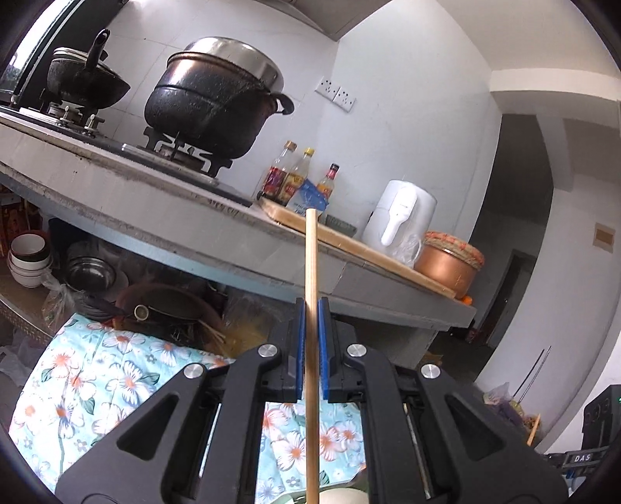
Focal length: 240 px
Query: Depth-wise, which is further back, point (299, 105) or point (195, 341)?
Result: It would be point (299, 105).
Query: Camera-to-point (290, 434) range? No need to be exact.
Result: The camera is 27 cm from point (290, 434).
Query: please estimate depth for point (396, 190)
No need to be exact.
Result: Its depth is about 82 cm.
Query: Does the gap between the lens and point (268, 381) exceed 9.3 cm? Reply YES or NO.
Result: NO
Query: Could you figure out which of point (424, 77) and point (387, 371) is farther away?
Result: I think point (424, 77).
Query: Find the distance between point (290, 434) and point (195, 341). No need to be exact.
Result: I get 29 cm.
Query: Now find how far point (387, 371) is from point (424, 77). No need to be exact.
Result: 143 cm or so.
